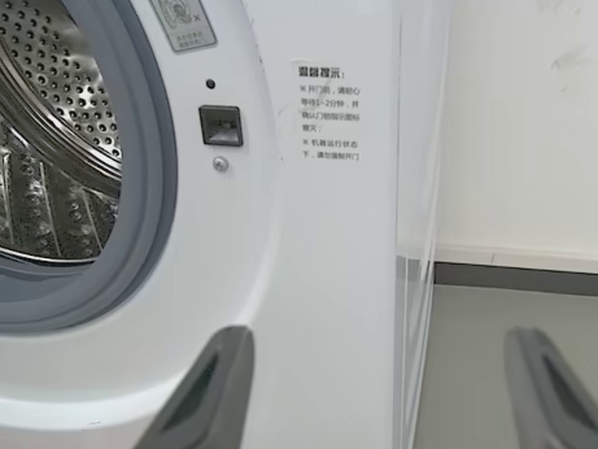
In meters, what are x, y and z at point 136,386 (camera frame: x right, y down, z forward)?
(-0.121, 0.121, 0.482)

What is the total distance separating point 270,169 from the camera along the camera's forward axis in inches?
14.15

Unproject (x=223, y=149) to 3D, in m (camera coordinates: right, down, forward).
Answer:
(-0.041, -0.041, 0.368)

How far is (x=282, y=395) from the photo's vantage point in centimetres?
42.3

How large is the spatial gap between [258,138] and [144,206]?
0.090 meters

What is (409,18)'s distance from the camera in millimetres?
321

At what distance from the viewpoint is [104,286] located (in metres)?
0.436

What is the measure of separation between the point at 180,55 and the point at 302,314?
6.20 inches

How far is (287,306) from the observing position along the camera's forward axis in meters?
0.385

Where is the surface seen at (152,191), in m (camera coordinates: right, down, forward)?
(-0.085, -0.019, 0.390)

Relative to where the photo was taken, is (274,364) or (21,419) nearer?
(274,364)

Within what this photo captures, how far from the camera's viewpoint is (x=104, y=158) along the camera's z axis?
86.6cm

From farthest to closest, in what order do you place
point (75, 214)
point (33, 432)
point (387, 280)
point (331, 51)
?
point (75, 214) → point (33, 432) → point (387, 280) → point (331, 51)

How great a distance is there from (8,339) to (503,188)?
2.313ft

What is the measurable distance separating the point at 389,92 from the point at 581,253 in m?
0.761

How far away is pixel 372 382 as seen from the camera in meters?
0.400

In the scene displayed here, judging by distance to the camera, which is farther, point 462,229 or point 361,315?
point 462,229

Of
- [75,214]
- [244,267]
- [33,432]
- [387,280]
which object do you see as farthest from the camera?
[75,214]

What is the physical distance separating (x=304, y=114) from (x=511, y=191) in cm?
69.3

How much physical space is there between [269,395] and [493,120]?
620 millimetres

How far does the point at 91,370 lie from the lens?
48.9 centimetres

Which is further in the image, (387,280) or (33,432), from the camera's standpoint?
(33,432)

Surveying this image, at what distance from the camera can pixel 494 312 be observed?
97.3cm
